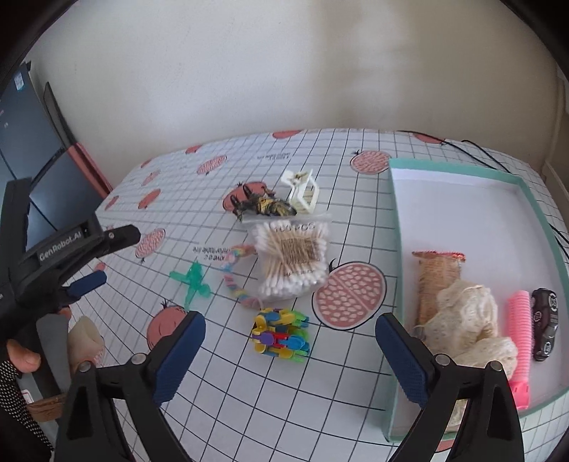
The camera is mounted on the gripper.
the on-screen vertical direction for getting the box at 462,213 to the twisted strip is down
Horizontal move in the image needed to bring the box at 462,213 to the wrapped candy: left.
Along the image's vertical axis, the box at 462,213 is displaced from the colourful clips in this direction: up.
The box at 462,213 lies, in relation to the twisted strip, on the right side of it in the image.
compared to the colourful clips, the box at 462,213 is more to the right in this shot.
